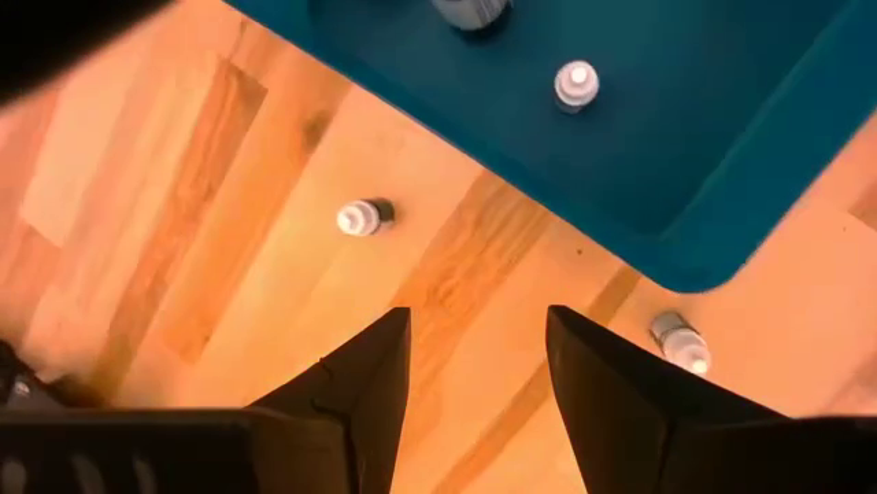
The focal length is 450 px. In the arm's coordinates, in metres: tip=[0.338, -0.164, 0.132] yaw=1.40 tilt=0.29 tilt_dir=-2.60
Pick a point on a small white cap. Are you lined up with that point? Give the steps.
Small white cap: pixel (358, 218)
Where the gripper would land: (510, 252)
Offset right in the image: about -0.079 m
Offset up in the image: about 0.020 m
Image right, in the arm's axes = (cos(yaw), sin(yaw)) = (cos(1.40), sin(1.40)) = (0.170, 0.985)
Image up, in the arm's axes = (-sin(yaw), cos(yaw)) = (-0.985, 0.170)
Move = offset right * image right + offset up * image up = -0.079 * (0.170, 0.985) + 0.020 * (-0.985, 0.170) = (-0.033, -0.074) m
Target = tip + move = (0.338, -0.164) + (-0.033, -0.074) = (0.305, -0.238) m
Length of the move = sqrt((-0.033)^2 + (-0.074)^2) = 0.081 m
Lined up (within 0.02 m)? 0.081 >= 0.02, so no
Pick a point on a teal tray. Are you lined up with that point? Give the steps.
Teal tray: pixel (674, 170)
Where the gripper would land: (510, 252)
Offset right in the image: about 0.082 m
Offset up in the image: about 0.045 m
Image right, in the arm's axes = (cos(yaw), sin(yaw)) = (cos(1.40), sin(1.40)) = (0.170, 0.985)
Image up, in the arm's axes = (-sin(yaw), cos(yaw)) = (-0.985, 0.170)
Move = offset right * image right + offset up * image up = 0.082 * (0.170, 0.985) + 0.045 * (-0.985, 0.170) = (-0.030, 0.088) m
Target = tip + move = (0.338, -0.164) + (-0.030, 0.088) = (0.308, -0.076) m
Length of the move = sqrt((-0.030)^2 + 0.088^2) = 0.093 m
Lined up (within 0.02 m)? 0.093 >= 0.02, so no
